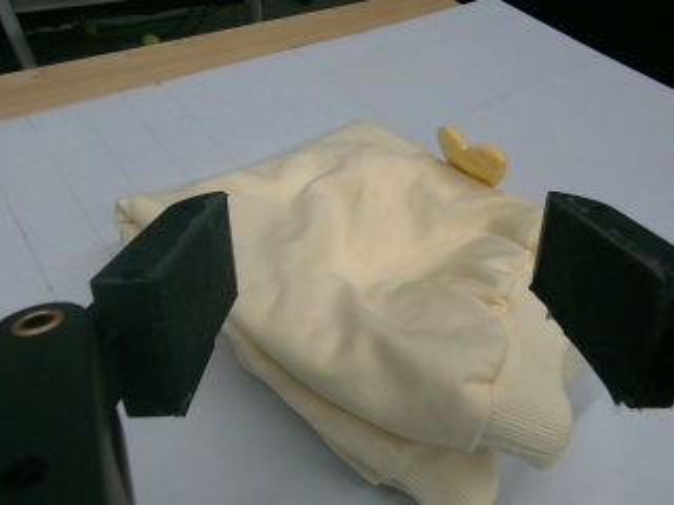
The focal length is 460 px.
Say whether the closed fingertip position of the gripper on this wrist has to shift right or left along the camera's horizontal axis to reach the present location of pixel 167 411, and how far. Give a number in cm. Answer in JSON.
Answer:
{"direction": "left", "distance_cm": 3.9}

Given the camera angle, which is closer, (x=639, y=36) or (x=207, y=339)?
(x=207, y=339)

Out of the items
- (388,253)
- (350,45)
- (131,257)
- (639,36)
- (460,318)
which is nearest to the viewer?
(131,257)

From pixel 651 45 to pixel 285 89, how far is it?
0.620 metres

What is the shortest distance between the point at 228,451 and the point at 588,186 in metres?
0.283

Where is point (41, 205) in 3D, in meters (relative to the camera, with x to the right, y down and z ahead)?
(-0.163, -0.026, 0.260)

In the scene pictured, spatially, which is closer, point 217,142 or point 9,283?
point 9,283

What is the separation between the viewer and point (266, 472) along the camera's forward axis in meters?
0.176

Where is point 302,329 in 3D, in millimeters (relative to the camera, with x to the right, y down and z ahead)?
(-12, 27, 164)

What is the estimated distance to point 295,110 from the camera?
0.342 metres

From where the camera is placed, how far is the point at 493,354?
147 millimetres

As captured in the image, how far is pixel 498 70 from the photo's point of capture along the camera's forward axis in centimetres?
41.2

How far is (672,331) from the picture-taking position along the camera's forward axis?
7.1 centimetres

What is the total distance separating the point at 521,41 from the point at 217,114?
325mm

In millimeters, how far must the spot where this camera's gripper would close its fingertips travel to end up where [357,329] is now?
61

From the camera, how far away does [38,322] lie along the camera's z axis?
2.88 inches

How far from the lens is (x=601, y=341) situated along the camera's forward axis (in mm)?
84

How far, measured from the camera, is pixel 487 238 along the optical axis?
20.5 centimetres

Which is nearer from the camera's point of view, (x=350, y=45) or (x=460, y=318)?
(x=460, y=318)

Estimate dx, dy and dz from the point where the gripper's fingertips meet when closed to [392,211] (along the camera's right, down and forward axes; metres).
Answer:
(0.018, -0.017, 0.127)

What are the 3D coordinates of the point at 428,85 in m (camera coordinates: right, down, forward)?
(0.078, -0.142, 0.384)

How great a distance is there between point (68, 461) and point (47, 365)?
1.8 centimetres

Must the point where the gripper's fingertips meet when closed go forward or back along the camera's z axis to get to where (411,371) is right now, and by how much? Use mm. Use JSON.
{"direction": "forward", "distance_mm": 38}

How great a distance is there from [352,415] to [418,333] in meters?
0.038

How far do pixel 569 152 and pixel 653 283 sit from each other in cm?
30.4

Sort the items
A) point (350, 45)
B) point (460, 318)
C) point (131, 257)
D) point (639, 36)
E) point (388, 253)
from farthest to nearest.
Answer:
point (639, 36), point (350, 45), point (388, 253), point (460, 318), point (131, 257)

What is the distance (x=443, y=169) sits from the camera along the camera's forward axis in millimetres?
251
